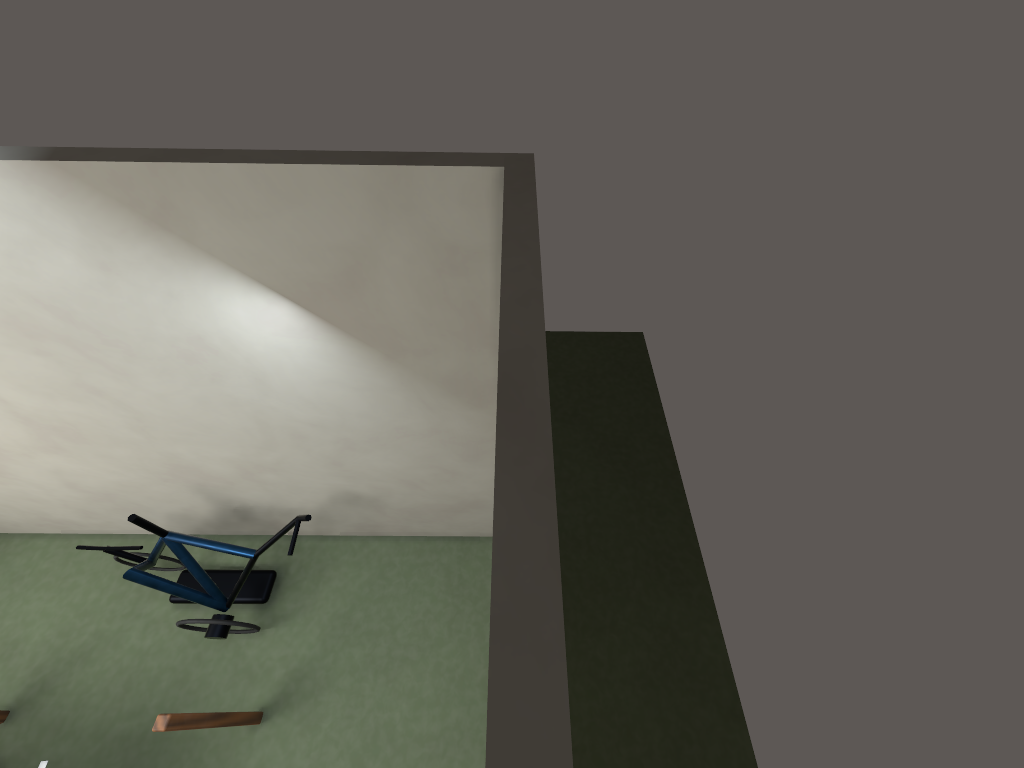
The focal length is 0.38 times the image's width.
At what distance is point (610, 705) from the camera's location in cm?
209.0

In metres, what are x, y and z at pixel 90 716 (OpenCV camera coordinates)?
(-2.066, 1.629, 2.041)

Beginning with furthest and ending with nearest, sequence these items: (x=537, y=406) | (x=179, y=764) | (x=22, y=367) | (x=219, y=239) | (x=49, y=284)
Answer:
(x=179, y=764) → (x=22, y=367) → (x=49, y=284) → (x=219, y=239) → (x=537, y=406)

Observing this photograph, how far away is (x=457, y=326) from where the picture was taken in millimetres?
1158

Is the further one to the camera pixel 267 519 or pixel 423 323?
pixel 267 519

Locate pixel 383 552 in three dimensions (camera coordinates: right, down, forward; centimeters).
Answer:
(-78.0, 102.3, 252.8)

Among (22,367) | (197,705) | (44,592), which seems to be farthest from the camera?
(44,592)

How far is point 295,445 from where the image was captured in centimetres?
169.2

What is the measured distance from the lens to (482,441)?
1.661m

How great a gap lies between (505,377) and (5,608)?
3587 mm

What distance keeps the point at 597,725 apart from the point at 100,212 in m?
2.680

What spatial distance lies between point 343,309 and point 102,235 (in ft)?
1.708

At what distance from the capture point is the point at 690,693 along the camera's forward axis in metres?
2.124

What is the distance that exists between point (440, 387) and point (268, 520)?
171.1 cm

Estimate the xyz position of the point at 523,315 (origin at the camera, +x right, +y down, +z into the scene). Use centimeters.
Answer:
(1.5, -9.2, 55.7)

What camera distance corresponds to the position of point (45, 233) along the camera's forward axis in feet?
3.062

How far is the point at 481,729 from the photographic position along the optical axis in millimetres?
2028

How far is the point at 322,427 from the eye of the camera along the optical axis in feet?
5.188

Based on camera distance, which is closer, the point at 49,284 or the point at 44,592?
the point at 49,284

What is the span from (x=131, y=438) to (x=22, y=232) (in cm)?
99.9

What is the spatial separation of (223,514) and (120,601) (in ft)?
2.599

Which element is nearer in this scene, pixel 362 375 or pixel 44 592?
pixel 362 375

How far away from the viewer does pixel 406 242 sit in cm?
94.8
